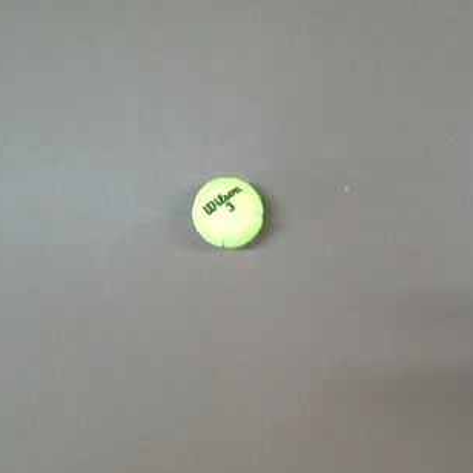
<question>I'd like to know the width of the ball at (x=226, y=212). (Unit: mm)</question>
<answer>About 67 mm</answer>
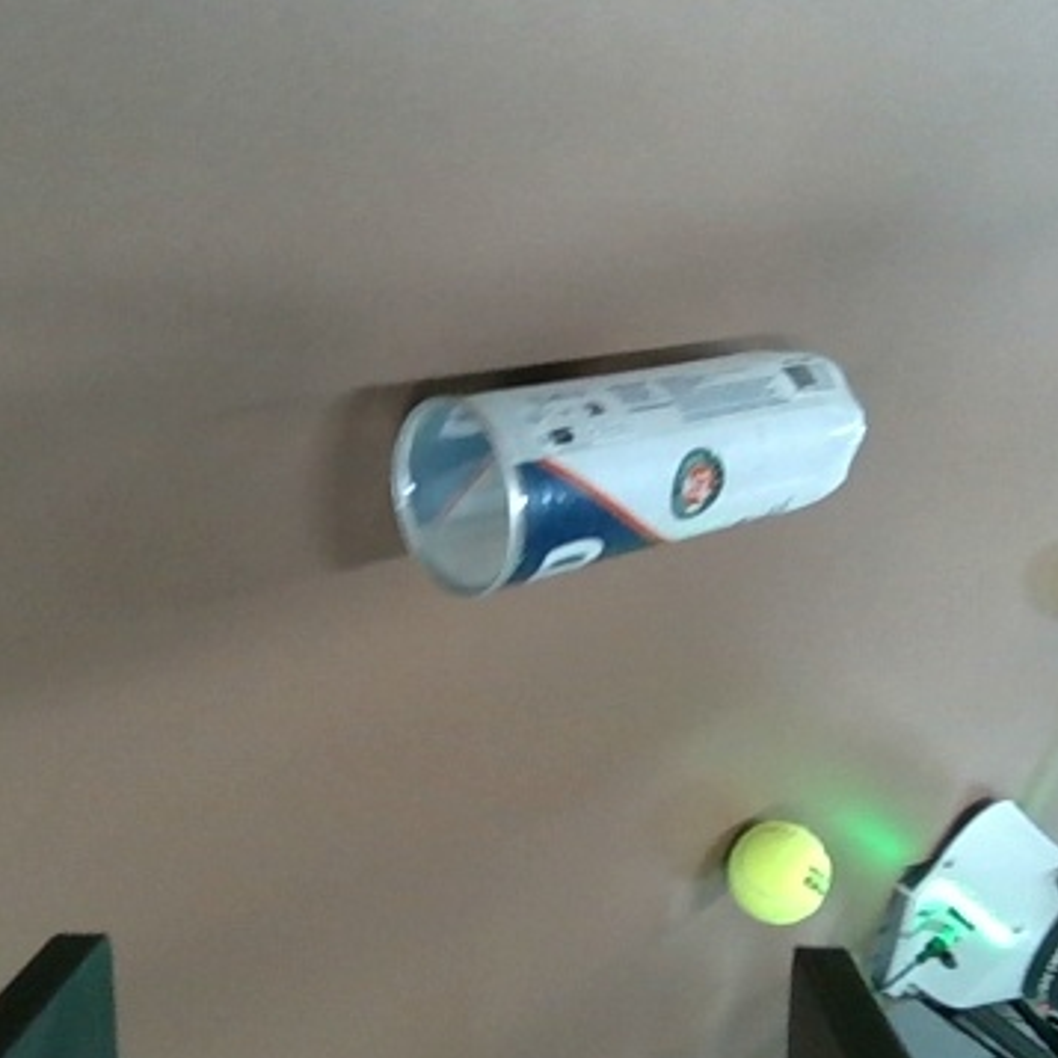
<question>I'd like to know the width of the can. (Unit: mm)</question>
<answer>About 69 mm</answer>
